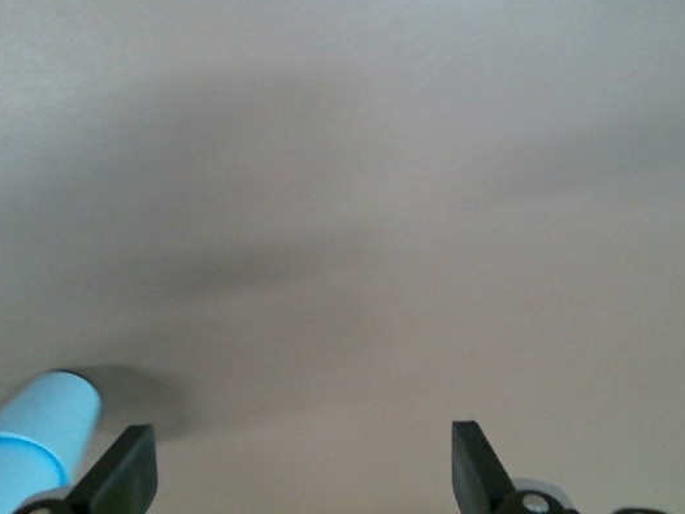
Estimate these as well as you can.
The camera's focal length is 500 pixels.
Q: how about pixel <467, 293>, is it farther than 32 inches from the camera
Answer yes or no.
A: No.
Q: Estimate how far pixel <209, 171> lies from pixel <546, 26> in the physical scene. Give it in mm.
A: I get 243 millimetres.
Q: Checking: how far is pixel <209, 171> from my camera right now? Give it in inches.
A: It's 13.8 inches away.
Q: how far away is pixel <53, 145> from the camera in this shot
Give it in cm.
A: Close to 33.9 centimetres.
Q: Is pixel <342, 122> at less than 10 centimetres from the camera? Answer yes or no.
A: No.
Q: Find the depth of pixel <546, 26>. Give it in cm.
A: Looks like 31.9 centimetres.
